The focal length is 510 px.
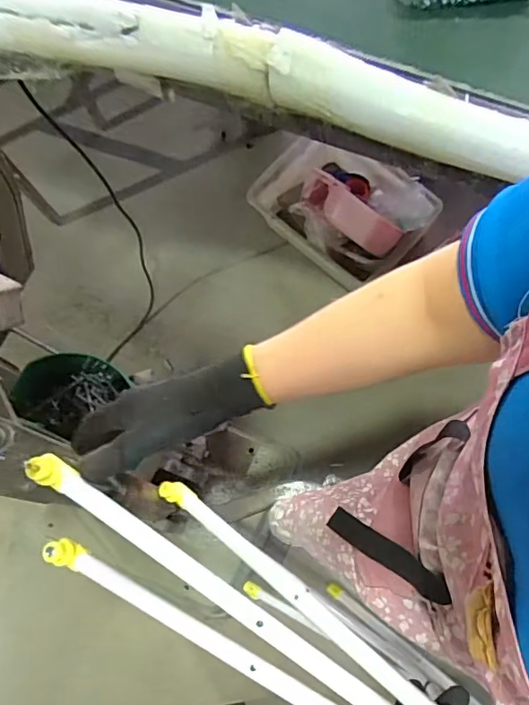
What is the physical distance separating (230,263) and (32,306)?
0.606m

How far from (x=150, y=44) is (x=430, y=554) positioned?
75.0cm

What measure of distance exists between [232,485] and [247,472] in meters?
0.053

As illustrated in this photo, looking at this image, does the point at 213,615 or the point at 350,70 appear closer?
the point at 350,70

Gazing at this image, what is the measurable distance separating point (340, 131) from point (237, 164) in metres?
1.261

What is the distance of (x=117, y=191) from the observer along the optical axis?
198.3 cm

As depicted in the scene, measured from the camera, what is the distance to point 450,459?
46.9 cm

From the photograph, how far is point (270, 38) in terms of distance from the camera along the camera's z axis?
79.0cm

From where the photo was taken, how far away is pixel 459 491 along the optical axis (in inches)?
15.09

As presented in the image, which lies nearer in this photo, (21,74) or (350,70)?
(350,70)

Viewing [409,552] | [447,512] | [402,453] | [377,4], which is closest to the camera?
[447,512]

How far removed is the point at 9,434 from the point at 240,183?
1.589 metres

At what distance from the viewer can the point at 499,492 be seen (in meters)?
0.220

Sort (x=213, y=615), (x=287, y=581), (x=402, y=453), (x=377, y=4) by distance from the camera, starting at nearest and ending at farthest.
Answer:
1. (x=287, y=581)
2. (x=402, y=453)
3. (x=377, y=4)
4. (x=213, y=615)

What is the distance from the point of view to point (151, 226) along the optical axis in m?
2.001

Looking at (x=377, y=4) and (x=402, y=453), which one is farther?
(x=377, y=4)

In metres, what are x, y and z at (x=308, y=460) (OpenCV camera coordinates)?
(0.133, 0.323, 1.437)

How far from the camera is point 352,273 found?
5.452 feet

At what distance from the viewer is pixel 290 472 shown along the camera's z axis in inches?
55.43

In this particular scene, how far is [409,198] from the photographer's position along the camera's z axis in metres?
1.626

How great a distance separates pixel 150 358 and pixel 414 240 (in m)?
0.886

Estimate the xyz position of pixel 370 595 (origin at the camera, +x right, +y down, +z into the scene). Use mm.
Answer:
(130, 302, 572)

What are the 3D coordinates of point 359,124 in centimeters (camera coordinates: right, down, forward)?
(13.9, -29.1, 75.7)
